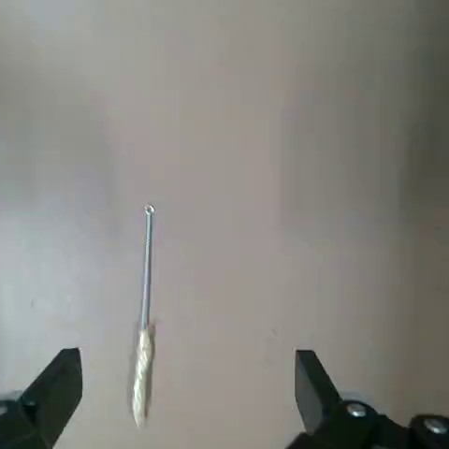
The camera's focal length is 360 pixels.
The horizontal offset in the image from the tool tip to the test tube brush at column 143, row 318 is 5.2 centimeters to the left.
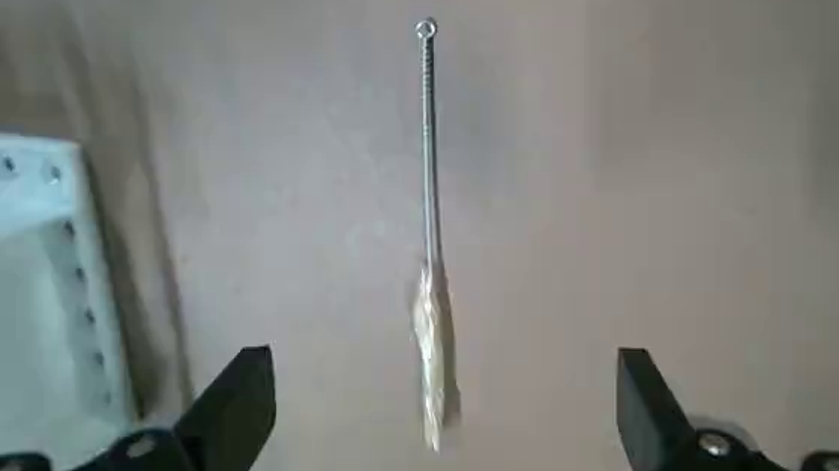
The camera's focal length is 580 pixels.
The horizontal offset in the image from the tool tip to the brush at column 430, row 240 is 1.4 centimeters to the left.
